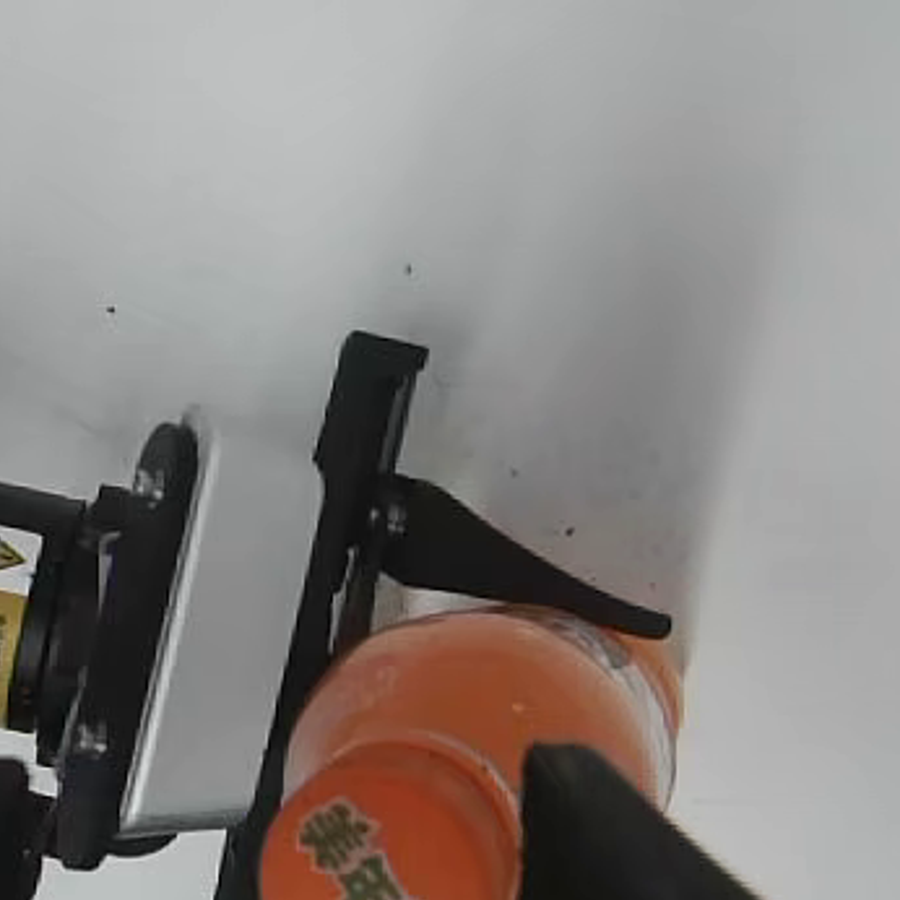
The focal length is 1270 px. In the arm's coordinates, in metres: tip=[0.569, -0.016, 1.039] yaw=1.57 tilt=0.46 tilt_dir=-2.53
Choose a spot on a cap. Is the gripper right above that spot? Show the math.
Cap: pixel (388, 880)
Spot straight below the gripper: (348, 774)
Gap right in the image ≈ 0.005 m
Gap up in the image ≈ -0.011 m
Image right, in the arm's axes = (cos(yaw), sin(yaw)) = (cos(1.57), sin(1.57)) = (0.001, 1.000)
Image up, in the arm's axes = (-sin(yaw), cos(yaw)) = (-1.000, 0.001)
Move = gap right × image right + gap up × image up = 0.005 × (0.001, 1.000) + (-0.011) × (-1.000, 0.001) = (0.011, 0.005) m
Target = tip + move = (0.569, -0.016) + (0.011, 0.005) = (0.580, -0.011) m
Distance to move = √(0.011² + 0.005²) = 0.012 m
Lined up (within 0.02 m)? 0.012 < 0.02, so yes
